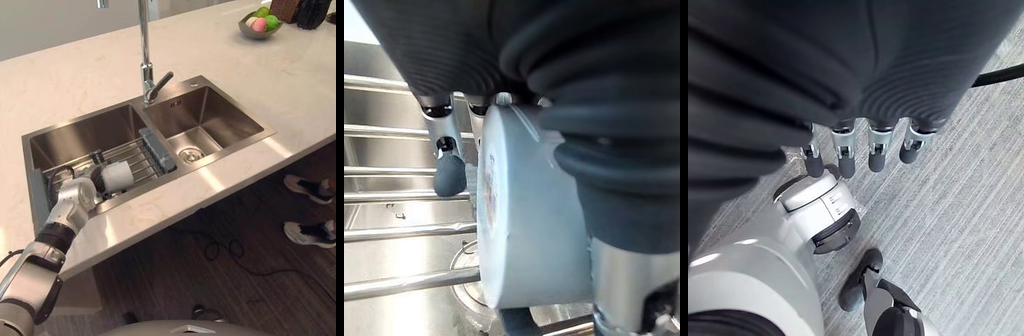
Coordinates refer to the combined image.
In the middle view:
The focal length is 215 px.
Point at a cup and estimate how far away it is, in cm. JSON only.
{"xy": [529, 226], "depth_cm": 7.4}
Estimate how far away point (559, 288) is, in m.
0.08
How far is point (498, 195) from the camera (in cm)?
8.2
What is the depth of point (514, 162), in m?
0.07
